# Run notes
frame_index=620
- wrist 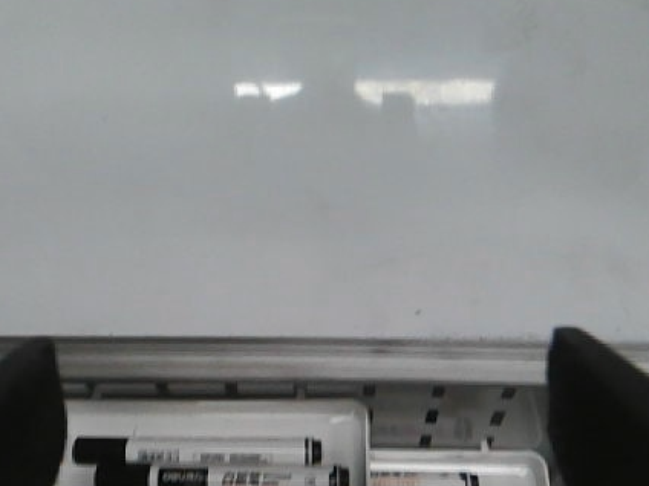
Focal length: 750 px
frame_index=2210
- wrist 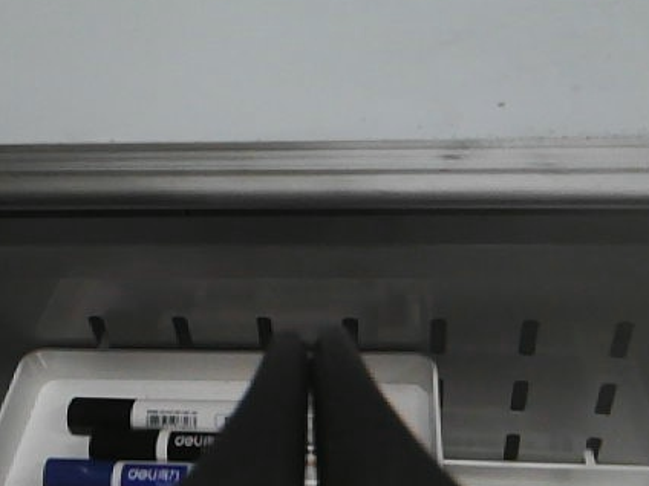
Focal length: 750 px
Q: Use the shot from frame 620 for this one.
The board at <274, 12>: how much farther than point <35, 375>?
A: The gap is 17.3 centimetres.
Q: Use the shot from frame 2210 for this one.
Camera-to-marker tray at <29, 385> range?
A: Looks like 36.1 centimetres.
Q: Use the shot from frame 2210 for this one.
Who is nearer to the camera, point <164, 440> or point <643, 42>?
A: Closer: point <643, 42>
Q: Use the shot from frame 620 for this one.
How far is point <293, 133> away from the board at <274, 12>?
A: roughly 4.6 centimetres
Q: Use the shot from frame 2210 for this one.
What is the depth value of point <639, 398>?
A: Roughly 36.3 centimetres from the viewpoint.
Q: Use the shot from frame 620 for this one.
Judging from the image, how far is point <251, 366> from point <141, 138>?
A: Just about 10.2 centimetres.
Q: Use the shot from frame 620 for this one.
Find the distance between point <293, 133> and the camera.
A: Maybe 28.8 centimetres.
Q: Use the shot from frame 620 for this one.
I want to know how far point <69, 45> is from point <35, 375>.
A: That's roughly 20.8 centimetres.
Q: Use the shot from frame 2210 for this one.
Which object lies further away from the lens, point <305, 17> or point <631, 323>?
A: Point <631, 323> lies farther out.
